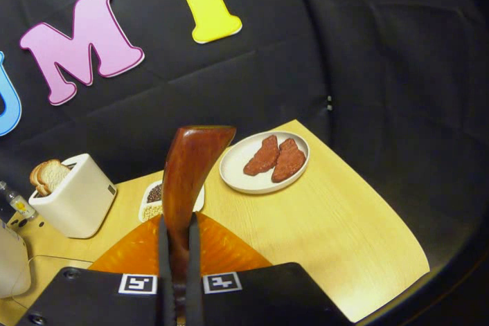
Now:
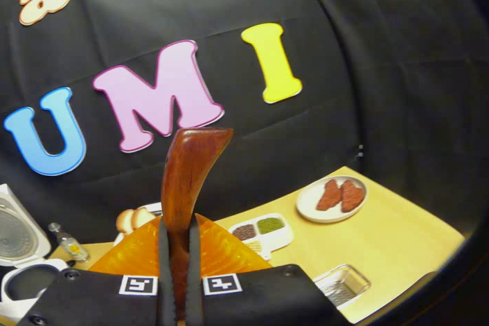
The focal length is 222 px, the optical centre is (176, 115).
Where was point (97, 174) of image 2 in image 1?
[34, 129]
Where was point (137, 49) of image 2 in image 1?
[55, 5]
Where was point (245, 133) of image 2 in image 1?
[172, 78]
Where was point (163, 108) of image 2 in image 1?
[82, 57]
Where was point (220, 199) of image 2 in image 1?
[152, 152]
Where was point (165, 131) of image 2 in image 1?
[87, 80]
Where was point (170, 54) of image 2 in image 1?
[85, 4]
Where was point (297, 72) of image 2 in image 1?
[235, 9]
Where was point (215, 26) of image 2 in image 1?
out of view
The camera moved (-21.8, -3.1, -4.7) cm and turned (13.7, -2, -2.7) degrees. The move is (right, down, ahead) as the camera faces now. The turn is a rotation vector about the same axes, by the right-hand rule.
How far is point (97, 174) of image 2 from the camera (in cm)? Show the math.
In image 1: (34, 129)
Lens distortion: too large to triangulate
Depth ≈ 72.2 cm
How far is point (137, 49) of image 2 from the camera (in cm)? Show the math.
In image 1: (55, 5)
Lens distortion: too large to triangulate
Depth ≈ 68.7 cm
